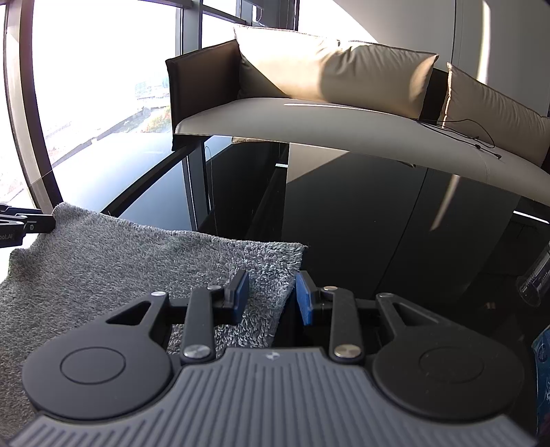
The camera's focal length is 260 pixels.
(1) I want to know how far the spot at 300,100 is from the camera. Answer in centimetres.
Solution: 97.5 cm
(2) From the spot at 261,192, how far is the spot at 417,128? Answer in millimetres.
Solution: 801 mm
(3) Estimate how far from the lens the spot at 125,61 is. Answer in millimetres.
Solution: 1233 mm
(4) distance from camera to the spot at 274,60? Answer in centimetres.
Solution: 100.9 cm
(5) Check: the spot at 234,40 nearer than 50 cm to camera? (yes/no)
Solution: No
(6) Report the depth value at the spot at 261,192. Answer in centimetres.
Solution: 28.4 cm
